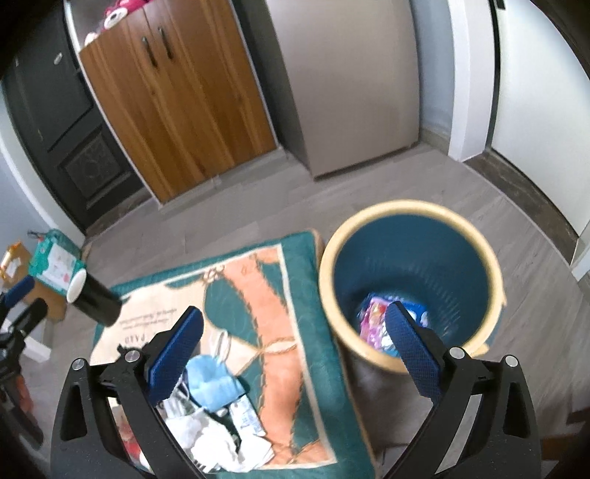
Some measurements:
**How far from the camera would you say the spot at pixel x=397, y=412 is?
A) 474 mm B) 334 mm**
B)

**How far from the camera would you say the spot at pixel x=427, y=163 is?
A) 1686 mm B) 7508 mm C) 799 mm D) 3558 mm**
C)

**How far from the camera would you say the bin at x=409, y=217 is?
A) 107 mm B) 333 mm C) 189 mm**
B)

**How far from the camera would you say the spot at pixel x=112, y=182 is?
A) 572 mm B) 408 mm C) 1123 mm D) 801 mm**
C)

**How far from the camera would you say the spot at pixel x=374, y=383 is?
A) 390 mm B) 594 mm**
A)

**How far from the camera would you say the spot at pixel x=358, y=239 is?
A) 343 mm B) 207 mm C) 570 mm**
A)

